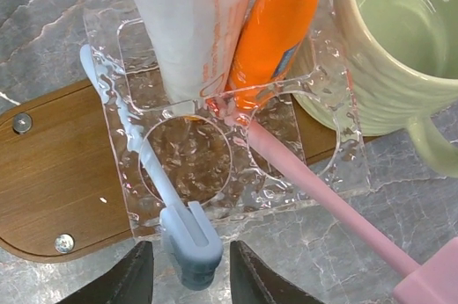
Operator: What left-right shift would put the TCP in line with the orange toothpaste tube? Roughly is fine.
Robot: right: 29 mm
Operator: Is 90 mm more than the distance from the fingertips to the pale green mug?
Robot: no
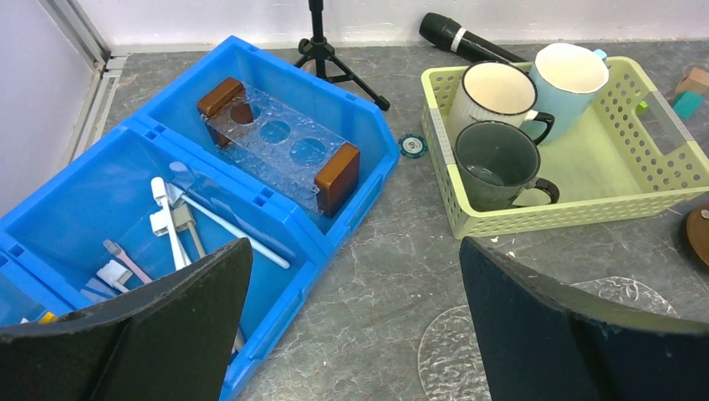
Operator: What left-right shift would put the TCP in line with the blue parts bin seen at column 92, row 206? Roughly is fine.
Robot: left: 266 mm
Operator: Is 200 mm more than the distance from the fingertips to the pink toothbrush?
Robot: no
